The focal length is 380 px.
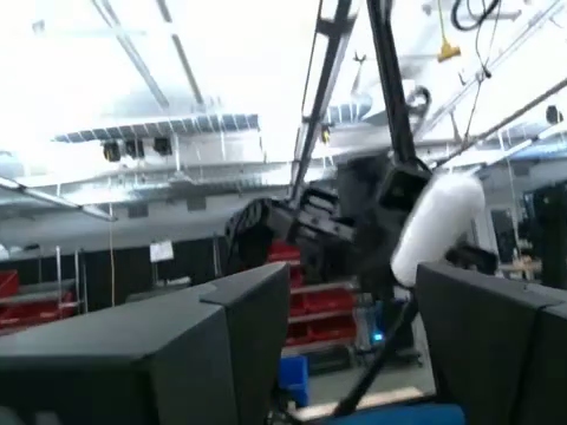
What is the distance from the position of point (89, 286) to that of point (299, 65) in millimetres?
3361

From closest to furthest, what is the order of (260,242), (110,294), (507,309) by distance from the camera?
(507,309), (260,242), (110,294)

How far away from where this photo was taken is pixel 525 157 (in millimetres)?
5005

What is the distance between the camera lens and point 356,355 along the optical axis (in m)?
3.666

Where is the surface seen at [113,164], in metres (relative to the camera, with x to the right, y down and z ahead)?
(-2.017, -0.573, 4.805)

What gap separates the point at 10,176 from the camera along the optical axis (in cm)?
451.9

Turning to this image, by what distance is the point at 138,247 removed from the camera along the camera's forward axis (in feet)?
15.783

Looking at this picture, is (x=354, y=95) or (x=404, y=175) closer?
(x=404, y=175)

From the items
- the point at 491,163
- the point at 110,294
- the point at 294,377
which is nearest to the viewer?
the point at 294,377

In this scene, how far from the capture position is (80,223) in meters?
4.927

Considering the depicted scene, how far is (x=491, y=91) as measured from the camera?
407.0cm

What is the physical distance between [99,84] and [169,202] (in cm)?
171.4

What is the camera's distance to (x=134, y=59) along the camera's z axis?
3464mm

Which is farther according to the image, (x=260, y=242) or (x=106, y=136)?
(x=106, y=136)

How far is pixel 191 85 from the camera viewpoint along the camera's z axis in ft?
12.845

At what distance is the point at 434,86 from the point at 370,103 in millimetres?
694

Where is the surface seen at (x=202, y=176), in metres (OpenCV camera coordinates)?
(-1.008, -0.455, 4.979)

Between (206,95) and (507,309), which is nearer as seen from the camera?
(507,309)

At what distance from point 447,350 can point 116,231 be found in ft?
17.221

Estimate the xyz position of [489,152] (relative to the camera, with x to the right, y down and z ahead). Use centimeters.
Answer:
(287.5, -83.3, 505.6)

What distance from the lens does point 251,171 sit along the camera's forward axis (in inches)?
197.24

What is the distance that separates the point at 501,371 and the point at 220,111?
4458mm

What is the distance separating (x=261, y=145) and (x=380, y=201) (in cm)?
454.9
